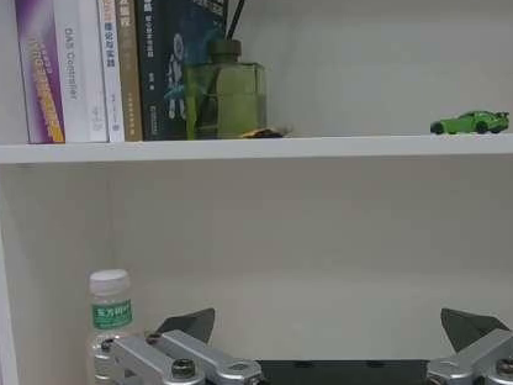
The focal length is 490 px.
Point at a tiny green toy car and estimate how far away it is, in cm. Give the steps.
Location: (481, 122)
Edges: (434, 122), (508, 122)
Apparent size = 508 - 434 = 74 px
True size: about 7.5 cm
Depth = focal length * true size / apparent size = 490 * 7.5 / 74 = 49.7 cm
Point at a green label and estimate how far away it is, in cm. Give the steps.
Location: (114, 316)
Edges: (92, 318), (131, 313)
Apparent size = sqrt((131 - 92)^2 + (318 - 313)^2) = 39 px
True size: about 4.0 cm
Depth = focal length * true size / apparent size = 490 * 4.0 / 39 = 50.3 cm
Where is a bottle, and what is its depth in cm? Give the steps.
Location: (226, 88)
Edges: (185, 91), (265, 87)
Apparent size = sqrt((265 - 185)^2 + (91 - 87)^2) = 80 px
True size: about 9.5 cm
Depth = focal length * true size / apparent size = 490 * 9.5 / 80 = 58.2 cm
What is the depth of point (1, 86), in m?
0.496
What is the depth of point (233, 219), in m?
0.717
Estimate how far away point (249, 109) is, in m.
0.567
